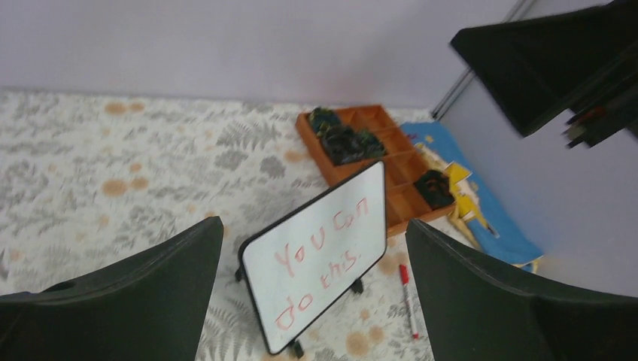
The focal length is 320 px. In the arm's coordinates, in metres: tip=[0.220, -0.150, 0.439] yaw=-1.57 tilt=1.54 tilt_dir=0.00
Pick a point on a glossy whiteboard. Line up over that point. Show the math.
Glossy whiteboard: at (308, 256)
Going straight down, the gripper lands: below the image
Error right in the image ~ 0.074 m
Error up in the image ~ 0.129 m
Image right, in the arm's axes = (cos(yaw), sin(yaw)) = (cos(-1.57), sin(-1.57)) = (0.001, -1.000)
Image up, in the arm's axes = (-sin(yaw), cos(yaw)) = (1.000, 0.001)
Move = error right * image right + error up * image up = 0.074 * (0.001, -1.000) + 0.129 * (1.000, 0.001) = (0.129, -0.074) m
New position = tip + move = (0.220, -0.150) + (0.129, -0.074) = (0.349, -0.224) m
Distance to move = sqrt(0.129**2 + (-0.074)**2) = 0.149 m
Lined up to begin with (within 0.02 m)? 0.149 >= 0.02, so no
